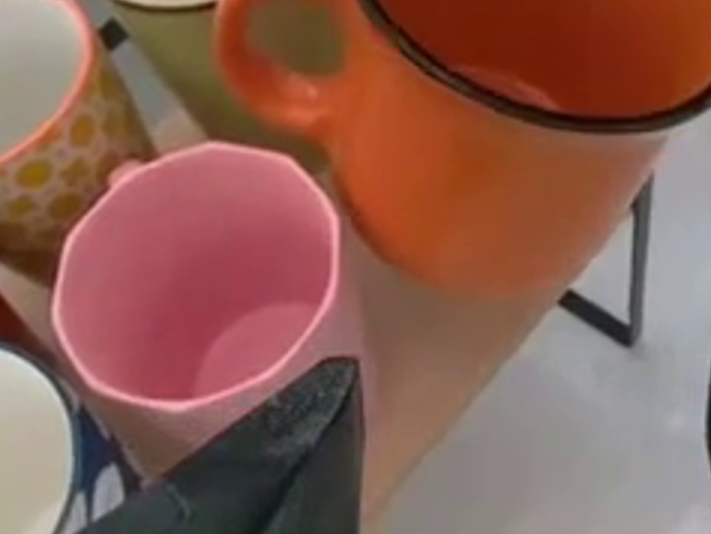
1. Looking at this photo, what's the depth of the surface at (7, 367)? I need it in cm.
27.7 cm.
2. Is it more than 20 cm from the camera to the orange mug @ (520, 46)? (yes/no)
Yes.
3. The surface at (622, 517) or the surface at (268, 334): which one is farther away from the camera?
The surface at (622, 517).
